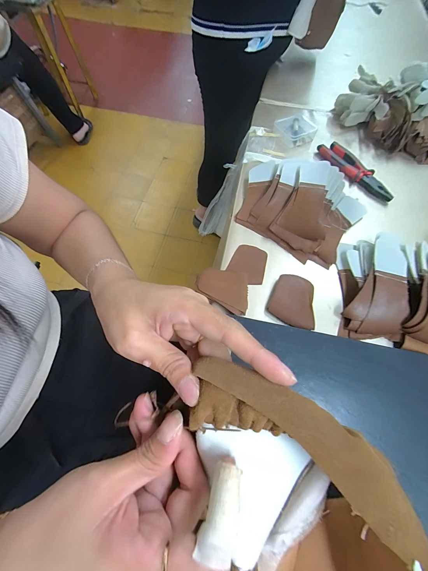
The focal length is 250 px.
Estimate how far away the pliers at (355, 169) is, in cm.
51.8
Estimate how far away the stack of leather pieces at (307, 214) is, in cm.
44.5
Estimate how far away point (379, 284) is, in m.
0.359
